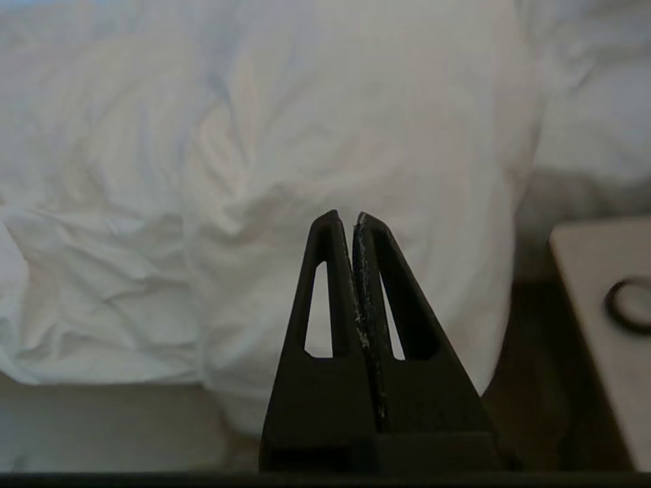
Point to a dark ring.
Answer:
(640, 304)

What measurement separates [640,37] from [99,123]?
63.5 centimetres

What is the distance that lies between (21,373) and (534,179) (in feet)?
2.010

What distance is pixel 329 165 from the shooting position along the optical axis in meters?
0.416

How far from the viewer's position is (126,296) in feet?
1.647

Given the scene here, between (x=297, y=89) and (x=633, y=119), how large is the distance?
37.4 centimetres

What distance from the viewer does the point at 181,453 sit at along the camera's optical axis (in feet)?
2.754

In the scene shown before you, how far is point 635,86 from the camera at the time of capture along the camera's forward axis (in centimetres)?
49.6

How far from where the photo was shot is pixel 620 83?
0.499 m

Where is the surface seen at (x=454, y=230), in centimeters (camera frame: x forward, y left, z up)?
(41.6, -12.1, 1.3)

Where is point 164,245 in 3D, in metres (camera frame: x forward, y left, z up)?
(0.483, 0.179, -0.002)

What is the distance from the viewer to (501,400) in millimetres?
842

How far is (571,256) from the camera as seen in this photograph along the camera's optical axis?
0.471 metres

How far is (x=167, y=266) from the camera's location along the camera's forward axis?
0.490 m

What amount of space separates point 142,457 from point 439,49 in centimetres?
87.7

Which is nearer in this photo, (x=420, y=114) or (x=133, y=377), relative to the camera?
(x=420, y=114)

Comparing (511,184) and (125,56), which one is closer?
(511,184)
